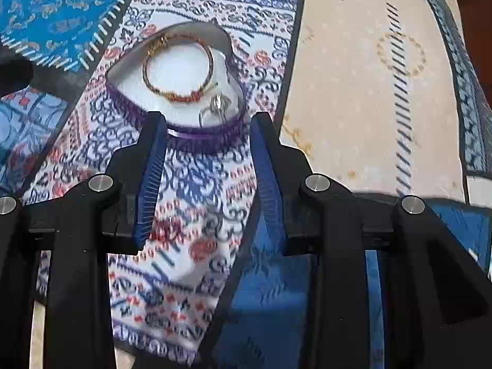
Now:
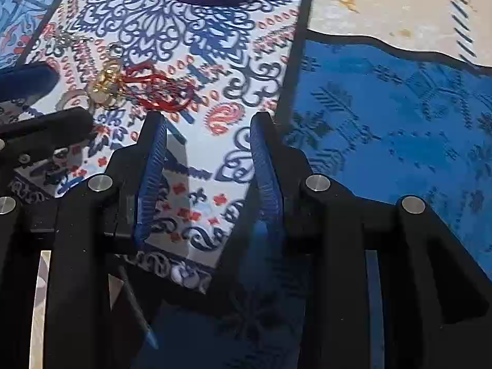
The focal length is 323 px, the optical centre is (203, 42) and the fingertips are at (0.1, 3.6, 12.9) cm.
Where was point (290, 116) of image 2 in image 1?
[250, 249]
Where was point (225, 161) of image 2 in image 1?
[202, 280]
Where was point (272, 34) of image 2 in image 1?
[241, 184]
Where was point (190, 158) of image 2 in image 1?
[177, 276]
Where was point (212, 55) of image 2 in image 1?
[193, 200]
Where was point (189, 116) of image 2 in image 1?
[176, 246]
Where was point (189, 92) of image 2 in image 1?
[176, 228]
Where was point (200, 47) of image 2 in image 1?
[184, 193]
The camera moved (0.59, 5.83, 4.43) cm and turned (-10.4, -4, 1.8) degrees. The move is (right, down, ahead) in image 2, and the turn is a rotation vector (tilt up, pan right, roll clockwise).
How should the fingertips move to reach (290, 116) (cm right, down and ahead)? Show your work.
Match in image 1: (250, 249)
Lens distortion: too large to triangulate
Depth ≈ 13.1 cm
Right of the camera ≈ 3.7 cm
Down from the camera ≈ 3.1 cm
Offset = (right, down, depth) − fingertips = (3.7, 3.1, 13.1) − (0.1, 3.6, 12.9) = (3.6, -0.5, 0.2) cm
If I closed now, would that point be between the fingertips? maybe
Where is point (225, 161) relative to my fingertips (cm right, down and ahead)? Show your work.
Match in image 1: (202, 280)
Lens distortion: too large to triangulate
Depth ≈ 12.2 cm
Right of the camera ≈ 0.9 cm
Down from the camera ≈ 4.7 cm
Offset = (right, down, depth) − fingertips = (0.9, 4.7, 12.2) − (0.1, 3.6, 12.9) = (0.8, 1.1, -0.7) cm
If I closed now, would that point be between the fingertips? yes
